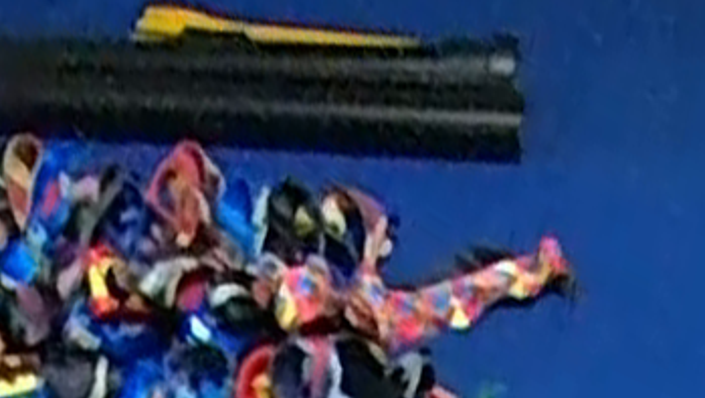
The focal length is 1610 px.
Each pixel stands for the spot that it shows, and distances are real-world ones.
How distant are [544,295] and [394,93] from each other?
13.7 cm

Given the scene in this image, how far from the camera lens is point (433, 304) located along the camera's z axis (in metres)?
0.574

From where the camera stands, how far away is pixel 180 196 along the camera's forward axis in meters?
0.571

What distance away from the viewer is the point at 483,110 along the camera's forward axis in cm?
65.6

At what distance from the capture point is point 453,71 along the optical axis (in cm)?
66.3

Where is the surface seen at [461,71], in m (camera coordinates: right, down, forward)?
(0.045, -0.052, 0.662)

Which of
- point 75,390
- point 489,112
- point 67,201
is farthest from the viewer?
point 489,112

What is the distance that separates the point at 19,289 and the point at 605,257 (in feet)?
0.959

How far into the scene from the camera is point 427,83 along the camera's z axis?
0.665 metres

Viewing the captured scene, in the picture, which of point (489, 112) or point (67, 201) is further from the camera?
point (489, 112)

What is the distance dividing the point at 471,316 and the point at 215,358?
10.1cm

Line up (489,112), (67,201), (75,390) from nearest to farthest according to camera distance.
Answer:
(75,390) < (67,201) < (489,112)

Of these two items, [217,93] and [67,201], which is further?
[217,93]

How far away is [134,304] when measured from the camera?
0.526 metres

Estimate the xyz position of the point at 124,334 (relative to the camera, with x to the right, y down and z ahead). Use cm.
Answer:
(-7.4, 4.4, 53.2)

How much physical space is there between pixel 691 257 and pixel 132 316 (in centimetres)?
25.9

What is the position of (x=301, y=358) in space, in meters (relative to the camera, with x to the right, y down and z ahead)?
(-0.015, 0.047, 0.472)

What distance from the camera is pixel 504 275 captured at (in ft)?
1.865

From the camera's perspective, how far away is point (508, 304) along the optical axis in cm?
56.7

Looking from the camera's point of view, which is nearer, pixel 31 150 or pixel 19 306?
pixel 19 306

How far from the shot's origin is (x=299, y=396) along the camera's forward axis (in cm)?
47.2

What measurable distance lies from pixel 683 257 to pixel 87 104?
0.258 m
